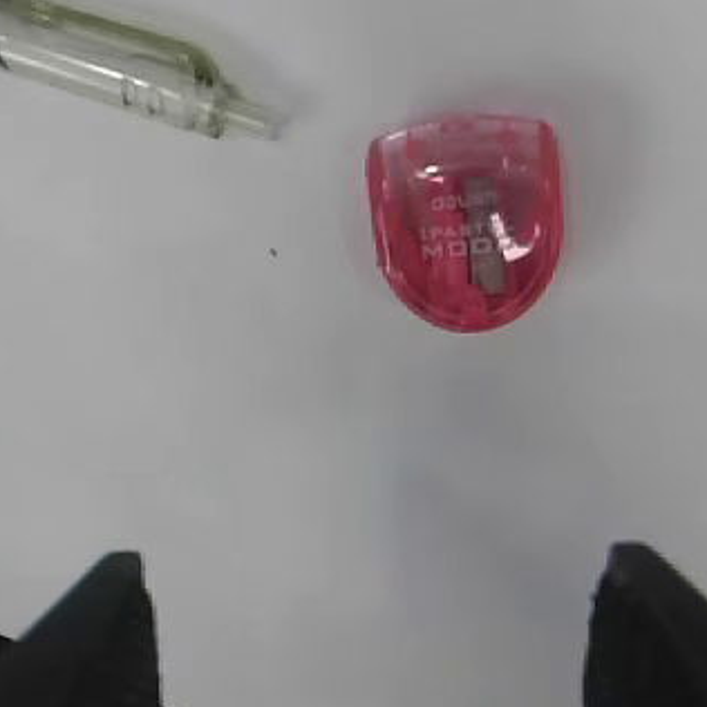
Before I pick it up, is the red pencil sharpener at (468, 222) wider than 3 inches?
no
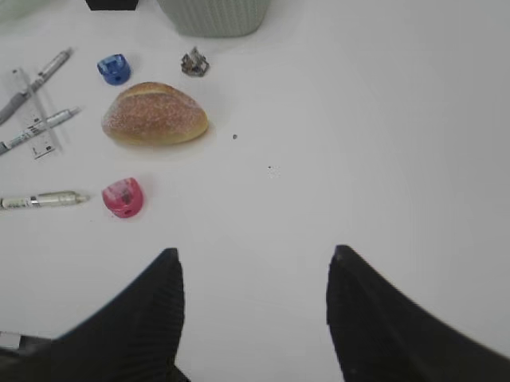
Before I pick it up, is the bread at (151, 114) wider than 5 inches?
no
